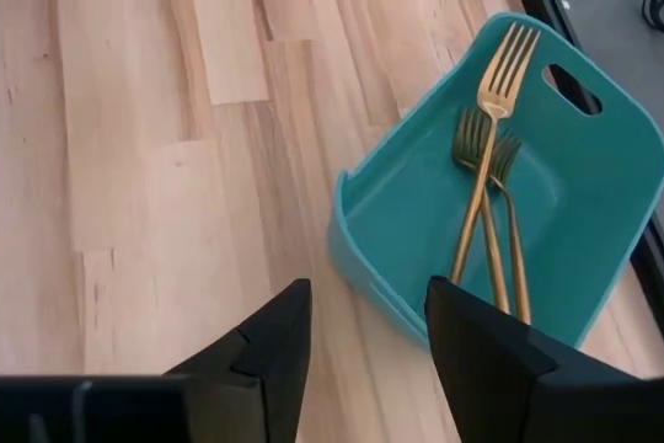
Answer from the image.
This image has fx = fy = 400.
Determine whether the gold fork at (501, 81) lies to the right or left of the gripper in image coordinates. Return JSON.
=> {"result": "right"}
Centring the teal bin at (590, 167) horizontally in the frame: does it need to travel right or left? Return JSON.
=> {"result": "left"}
In the image, which vertical direction moves the gripper away from the gold fork at (501, 81)? Return JSON.
=> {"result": "down"}
Which direction on screen, down or up, brings the teal bin at (590, 167) to the gold fork at (501, 81)? Return JSON.
=> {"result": "up"}
